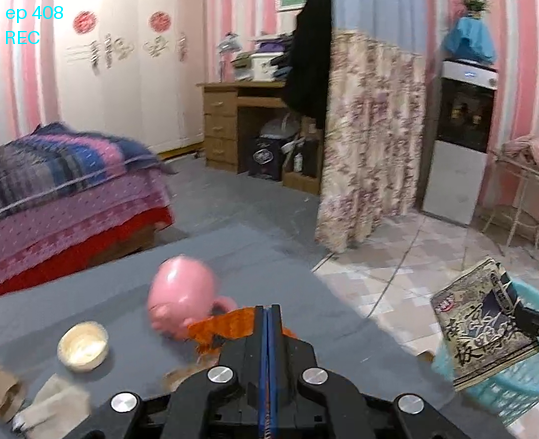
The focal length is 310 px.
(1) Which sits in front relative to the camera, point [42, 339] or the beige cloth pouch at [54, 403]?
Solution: The beige cloth pouch at [54, 403].
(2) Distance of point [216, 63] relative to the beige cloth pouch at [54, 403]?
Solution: 312.8 cm.
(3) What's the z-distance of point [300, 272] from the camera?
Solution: 44.3 cm.
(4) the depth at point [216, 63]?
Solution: 277.5 cm.
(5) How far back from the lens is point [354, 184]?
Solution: 118.3 cm.
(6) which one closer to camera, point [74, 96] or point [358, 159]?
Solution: Point [358, 159].
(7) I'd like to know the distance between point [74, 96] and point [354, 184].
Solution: 219.7 cm.
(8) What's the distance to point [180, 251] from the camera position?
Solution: 46.6 cm.
